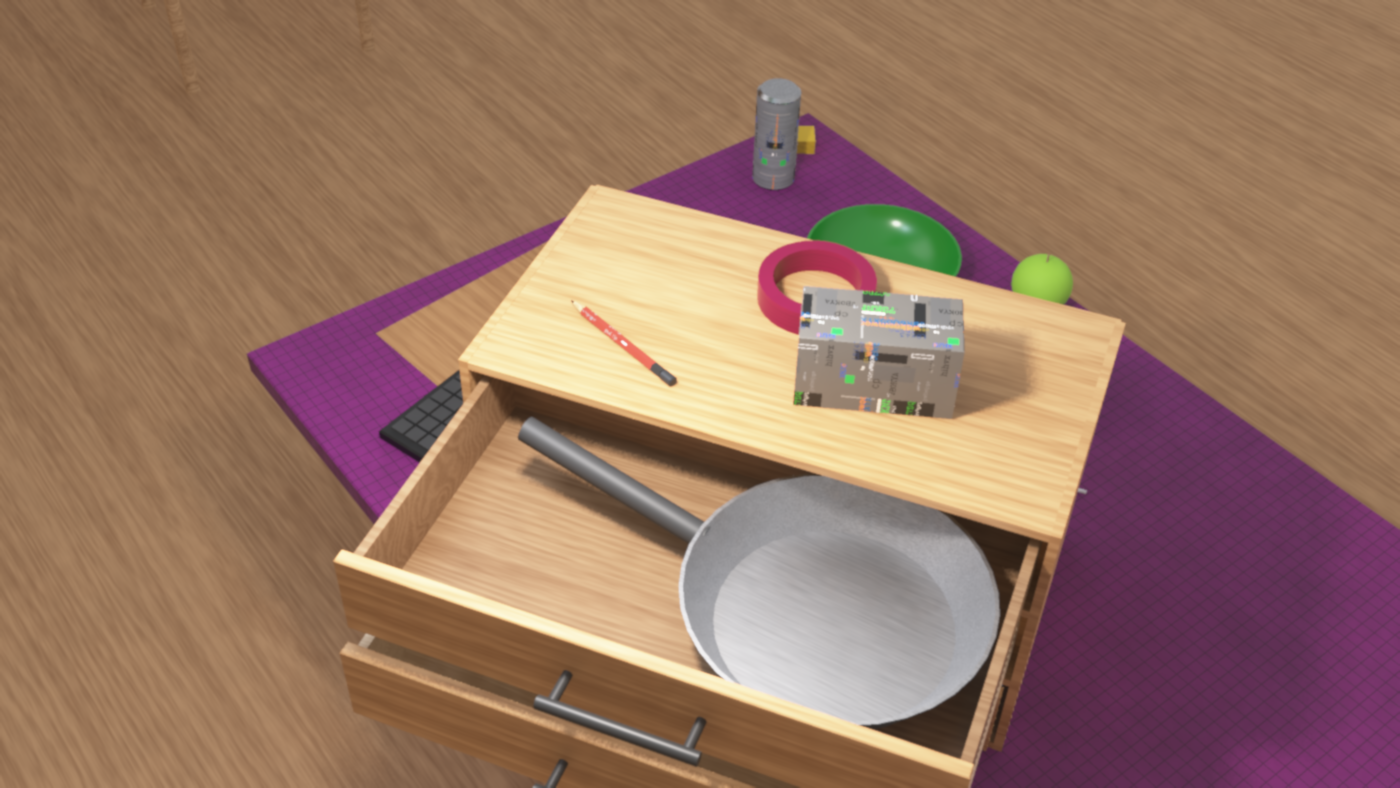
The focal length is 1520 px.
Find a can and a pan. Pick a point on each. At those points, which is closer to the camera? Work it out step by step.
Can: pixel (776, 134), depth ≈ 184.1 cm
Pan: pixel (820, 589), depth ≈ 119.5 cm
Depths: 119.5 < 184.1
Closer: pan
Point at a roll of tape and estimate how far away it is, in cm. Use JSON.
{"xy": [807, 261], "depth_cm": 133.8}
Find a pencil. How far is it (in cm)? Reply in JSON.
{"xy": [626, 344], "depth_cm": 125.8}
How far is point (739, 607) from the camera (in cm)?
118.1
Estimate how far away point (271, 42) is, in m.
3.315
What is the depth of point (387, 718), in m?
1.203
